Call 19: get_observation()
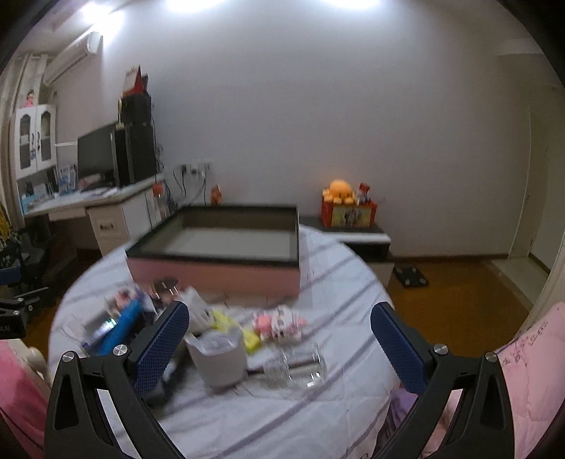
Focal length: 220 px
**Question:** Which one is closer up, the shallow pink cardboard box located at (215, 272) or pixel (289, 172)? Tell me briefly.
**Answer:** The shallow pink cardboard box located at (215, 272) is closest.

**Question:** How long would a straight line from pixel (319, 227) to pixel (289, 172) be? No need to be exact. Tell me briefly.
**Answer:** About 0.40 m.

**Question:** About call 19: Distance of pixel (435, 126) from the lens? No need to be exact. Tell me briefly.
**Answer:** It's 1.14 m away.

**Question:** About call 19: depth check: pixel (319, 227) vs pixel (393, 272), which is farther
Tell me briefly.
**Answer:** The more distant is pixel (393, 272).

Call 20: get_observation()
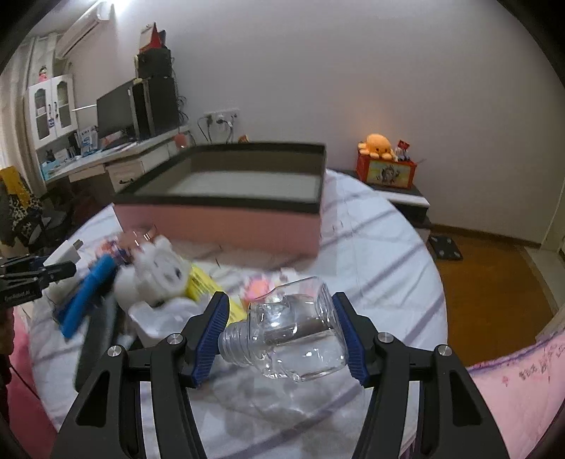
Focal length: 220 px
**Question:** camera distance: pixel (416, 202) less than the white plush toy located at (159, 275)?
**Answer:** no

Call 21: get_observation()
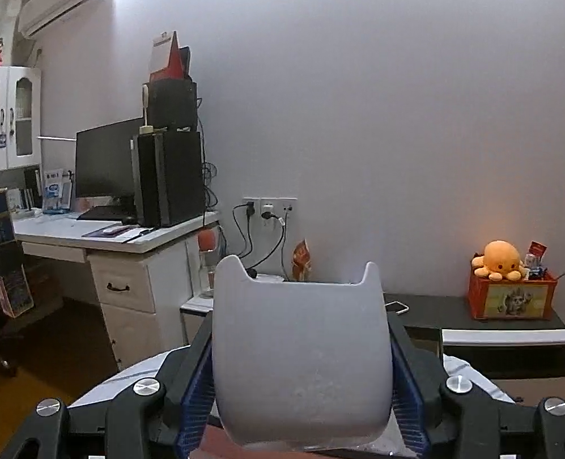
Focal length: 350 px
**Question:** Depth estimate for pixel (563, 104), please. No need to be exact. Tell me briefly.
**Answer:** I'd say 0.99 m.

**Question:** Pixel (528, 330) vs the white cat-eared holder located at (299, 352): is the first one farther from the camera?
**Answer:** yes

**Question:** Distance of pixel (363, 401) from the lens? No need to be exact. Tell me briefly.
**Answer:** That's 0.08 m.

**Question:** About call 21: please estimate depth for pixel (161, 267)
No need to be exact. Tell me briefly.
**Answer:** It's 1.19 m away.

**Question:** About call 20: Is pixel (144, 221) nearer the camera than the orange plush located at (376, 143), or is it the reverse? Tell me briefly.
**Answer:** Pretty sure it's pixel (144, 221).

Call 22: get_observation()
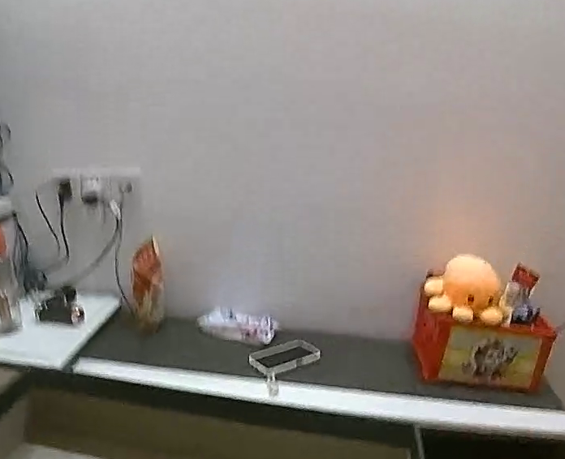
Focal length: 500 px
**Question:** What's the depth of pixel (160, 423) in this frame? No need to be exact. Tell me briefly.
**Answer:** That's 0.31 m.

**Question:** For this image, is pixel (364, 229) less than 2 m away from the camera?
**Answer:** yes

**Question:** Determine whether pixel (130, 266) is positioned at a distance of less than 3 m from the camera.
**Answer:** yes

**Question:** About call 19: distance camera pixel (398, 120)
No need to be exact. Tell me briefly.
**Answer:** It's 1.16 m away.

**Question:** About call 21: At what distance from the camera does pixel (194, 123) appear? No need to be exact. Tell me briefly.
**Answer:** About 1.41 m from the camera.

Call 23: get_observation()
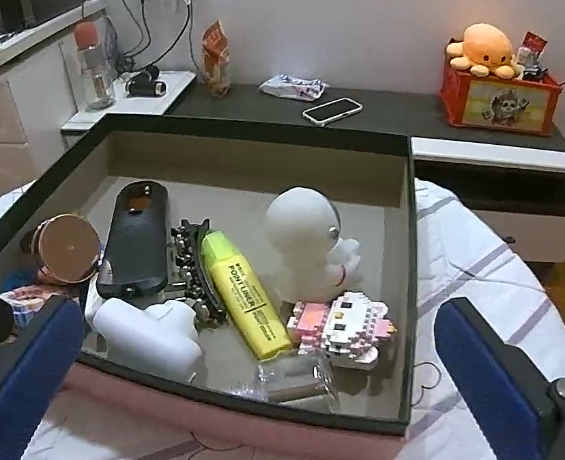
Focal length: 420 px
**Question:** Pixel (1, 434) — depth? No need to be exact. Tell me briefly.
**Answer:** Approximately 0.07 m.

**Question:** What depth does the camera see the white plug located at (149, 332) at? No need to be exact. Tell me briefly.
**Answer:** Roughly 0.20 m from the viewpoint.

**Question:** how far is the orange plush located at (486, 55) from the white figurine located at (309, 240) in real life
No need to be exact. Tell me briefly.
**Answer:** It's about 0.97 m.

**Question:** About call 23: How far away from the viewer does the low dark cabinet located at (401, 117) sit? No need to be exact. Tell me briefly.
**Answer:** It's roughly 1.10 m from the lens.

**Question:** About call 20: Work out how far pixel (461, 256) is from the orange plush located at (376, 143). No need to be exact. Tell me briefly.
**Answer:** That's roughly 1.04 m.

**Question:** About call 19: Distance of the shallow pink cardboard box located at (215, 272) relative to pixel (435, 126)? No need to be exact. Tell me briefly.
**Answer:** It comes to 1.77 m.

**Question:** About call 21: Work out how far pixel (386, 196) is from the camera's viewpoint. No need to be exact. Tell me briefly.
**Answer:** I'd say 1.33 m.

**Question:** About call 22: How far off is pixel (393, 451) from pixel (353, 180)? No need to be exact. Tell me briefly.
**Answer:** Roughly 0.97 m.

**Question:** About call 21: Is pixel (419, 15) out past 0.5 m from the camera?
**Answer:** yes

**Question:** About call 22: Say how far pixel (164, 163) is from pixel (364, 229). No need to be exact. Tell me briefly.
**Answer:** My estimate is 0.52 m.

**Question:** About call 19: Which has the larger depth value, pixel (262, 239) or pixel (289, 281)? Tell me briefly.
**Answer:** Pixel (262, 239), I'd say.

